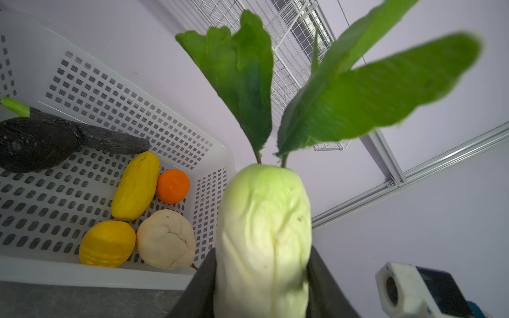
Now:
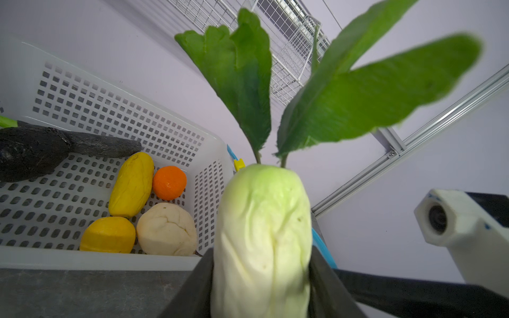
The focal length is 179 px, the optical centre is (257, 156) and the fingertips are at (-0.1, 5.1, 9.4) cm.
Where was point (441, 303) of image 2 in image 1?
out of view
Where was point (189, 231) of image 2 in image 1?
[189, 243]
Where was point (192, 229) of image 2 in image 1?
[192, 241]
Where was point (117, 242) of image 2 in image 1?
[117, 249]
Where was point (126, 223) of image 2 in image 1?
[128, 229]
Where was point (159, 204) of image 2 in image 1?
[163, 212]
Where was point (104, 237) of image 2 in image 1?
[106, 243]
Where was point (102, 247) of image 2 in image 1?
[102, 252]
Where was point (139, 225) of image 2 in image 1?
[140, 231]
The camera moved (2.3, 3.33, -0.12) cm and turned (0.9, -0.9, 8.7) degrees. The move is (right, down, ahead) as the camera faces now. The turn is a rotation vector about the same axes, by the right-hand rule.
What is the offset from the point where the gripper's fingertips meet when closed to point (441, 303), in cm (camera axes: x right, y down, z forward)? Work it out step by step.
In image 1: out of view, so can't triangulate
Depth by eye ≈ 8.2 cm
Right of the camera ≈ 8.5 cm
Down from the camera ≈ 6.3 cm
Offset = (right, down, depth) - fingertips = (8.5, 6.3, 8.2) - (-0.1, 5.1, 9.4) = (8.6, 1.2, -1.2) cm
Between the fingers? no
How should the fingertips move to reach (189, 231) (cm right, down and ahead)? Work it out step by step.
In image 1: (189, 243)
Lens distortion: small
With the camera's turn undone = (189, 243) rotated by (-0.9, 0.9, -8.7) degrees = (206, 255)
Disparity in y = 255 - 231 = 24 px
Pixels from centre = 255 - 156 = 99 px
Depth = (focal length · move down - pixels from centre · move ahead) / disparity = (179 · 3.33 - 99 · (-0.12)) / 24 = (596.07 - (-11.88)) / 24 = 607.95 / 24 = 25.3 cm
Right of the camera ≈ -9.6 cm
Down from the camera ≈ 9.9 cm
Offset = (right, down, depth) - fingertips = (-9.6, 9.9, 25.3) - (-0.1, 5.1, 9.4) = (-9.5, 4.8, 15.9) cm
Between the fingers? no
